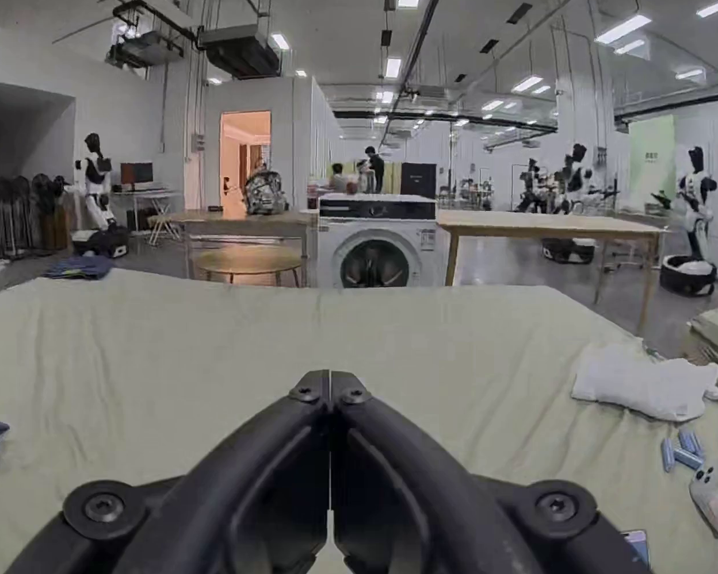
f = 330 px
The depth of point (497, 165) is 7.08 m.
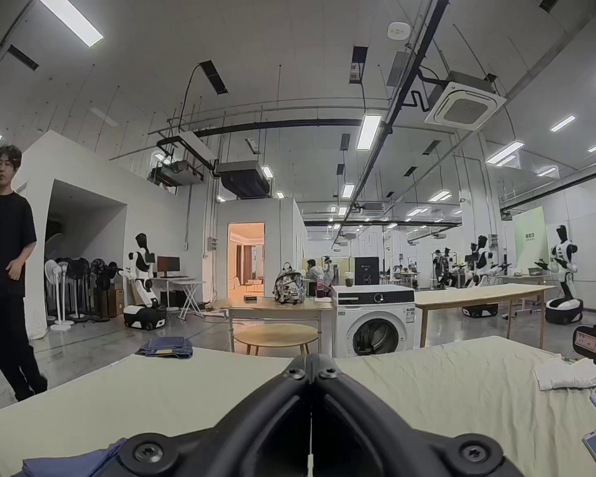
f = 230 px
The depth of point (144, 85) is 4.19 m.
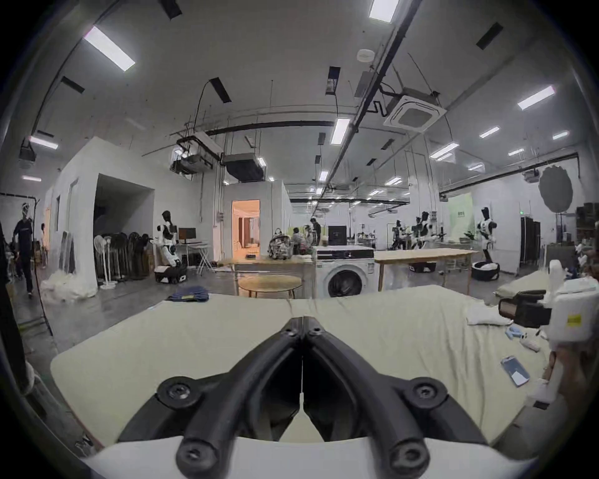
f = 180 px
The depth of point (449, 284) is 2.62 m.
